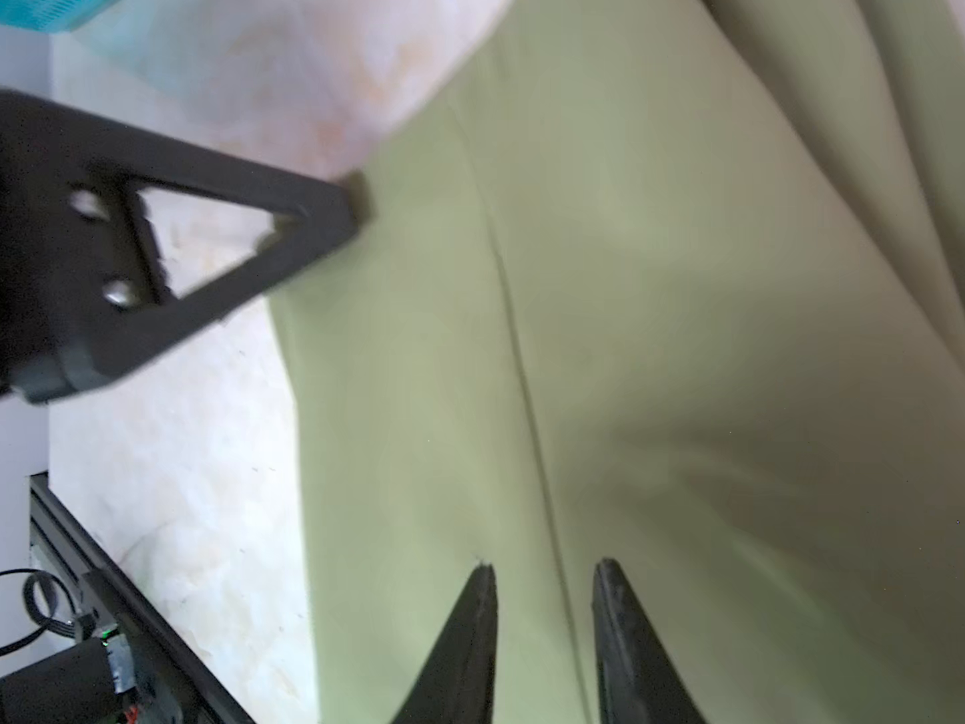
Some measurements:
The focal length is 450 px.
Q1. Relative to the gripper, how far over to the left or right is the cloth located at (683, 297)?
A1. Right by 3.1 cm

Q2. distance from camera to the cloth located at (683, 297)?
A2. 10.7 cm

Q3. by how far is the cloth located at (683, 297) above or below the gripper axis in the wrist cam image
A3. Up by 4.8 cm

